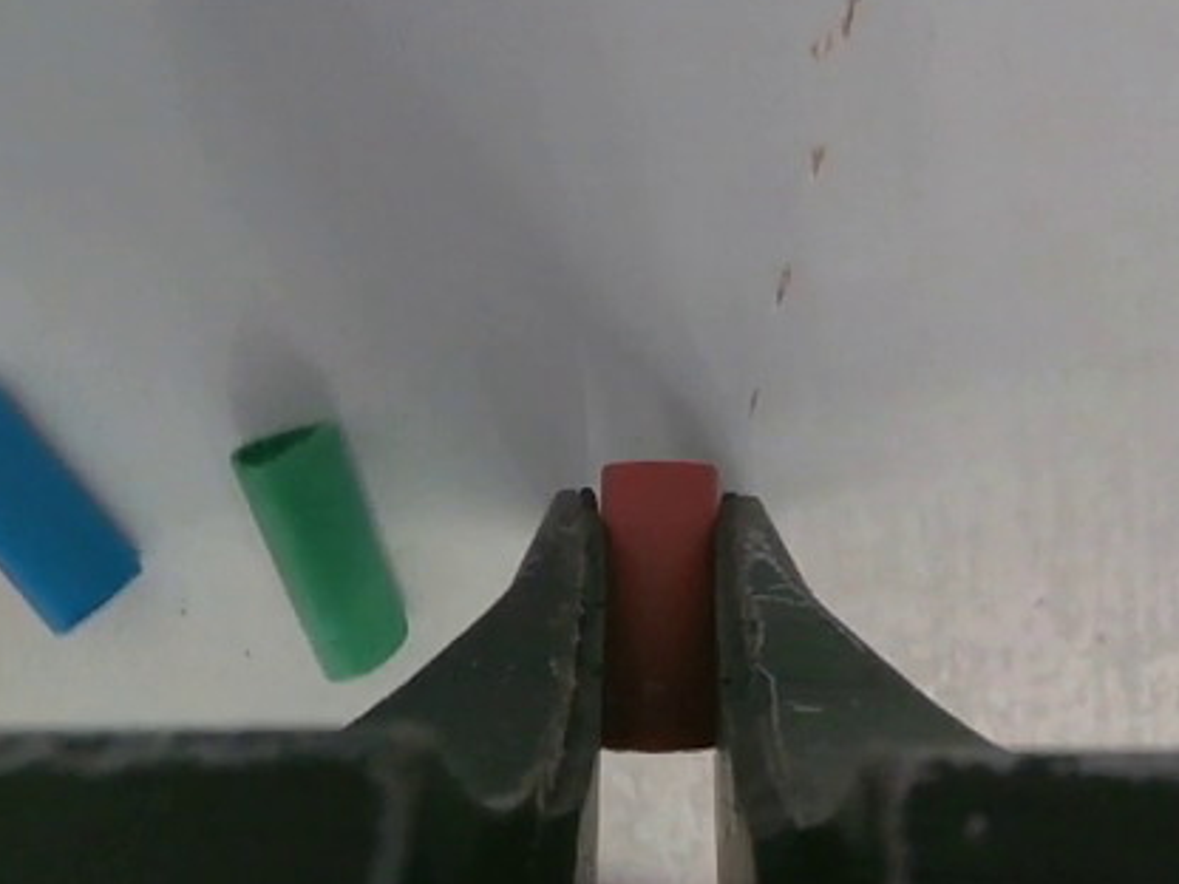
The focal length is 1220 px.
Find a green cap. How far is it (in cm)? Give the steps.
Pixel: (293, 468)
Edges: (280, 433), (375, 664)
Size in the image = √((375 − 280)² + (664 − 433)²) = 250 px
Real size ≈ 3.2 cm
Distance = focal length × real size ÷ size in the image = 1220 × 3.2 ÷ 250 = 15.6 cm
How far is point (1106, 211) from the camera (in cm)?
14.1
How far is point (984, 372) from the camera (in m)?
0.147
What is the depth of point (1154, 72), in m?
0.136
